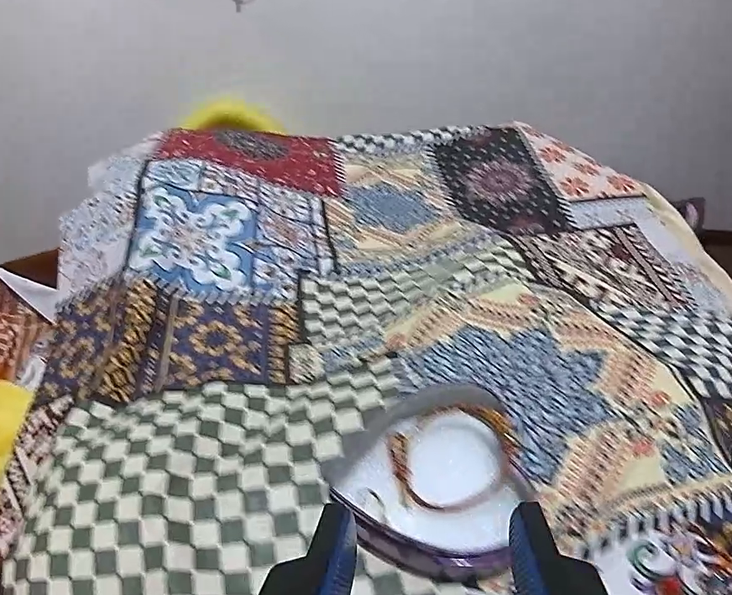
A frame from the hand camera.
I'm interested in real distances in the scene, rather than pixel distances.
> what is distance between the spot at pixel <694, 60> and the spot at pixel <575, 102>
A rough figure will do.
They're about 51 centimeters apart.
> Find the bed and give the pixel.
<232, 436>
> Depth comparison between the spot at pixel <405, 532> and the spot at pixel <120, 333>: which is farther?
The spot at pixel <120, 333> is further away.
